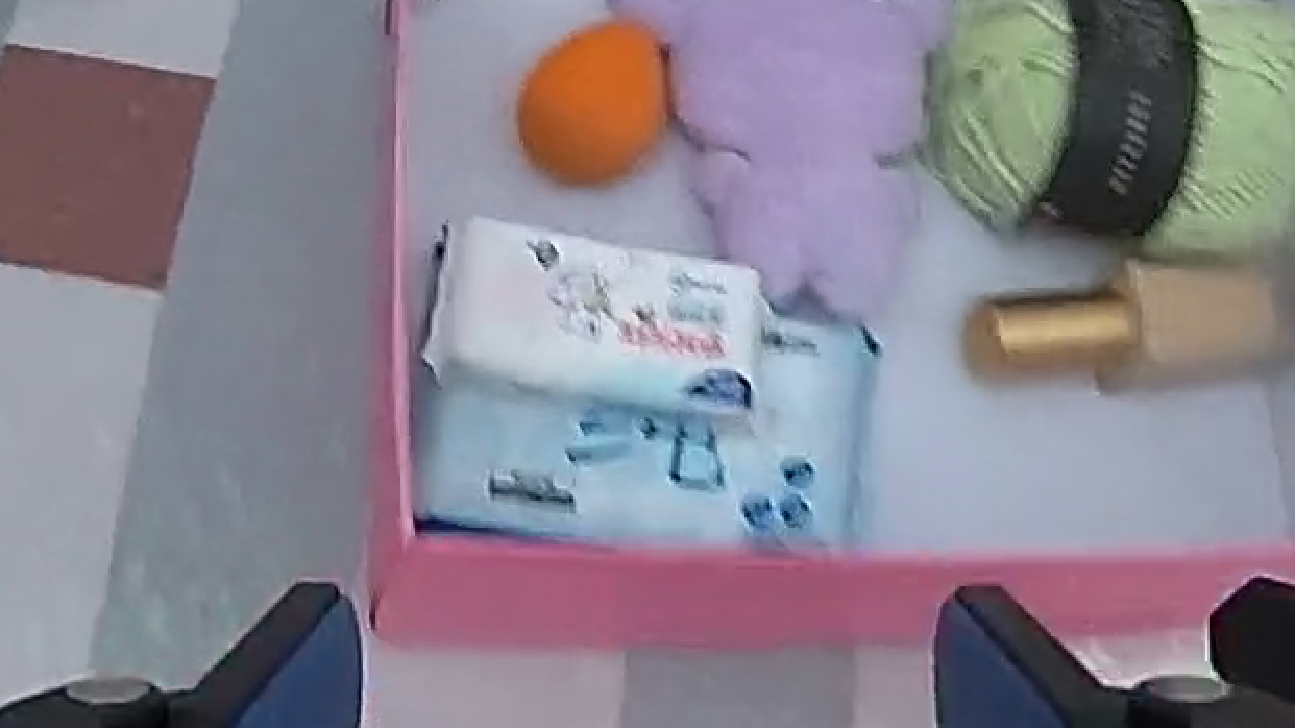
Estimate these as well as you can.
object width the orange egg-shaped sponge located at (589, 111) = 4 cm.
